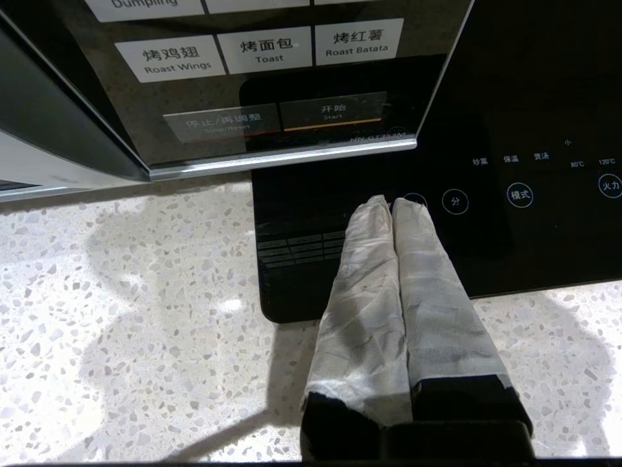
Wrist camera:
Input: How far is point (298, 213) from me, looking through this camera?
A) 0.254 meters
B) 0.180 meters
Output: B)
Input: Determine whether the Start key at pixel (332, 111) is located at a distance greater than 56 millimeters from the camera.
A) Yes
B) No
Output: A)
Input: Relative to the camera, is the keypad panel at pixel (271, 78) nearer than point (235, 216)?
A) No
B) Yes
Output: B)
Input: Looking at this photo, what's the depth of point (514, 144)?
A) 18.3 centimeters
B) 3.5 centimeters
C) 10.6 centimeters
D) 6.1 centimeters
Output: A)
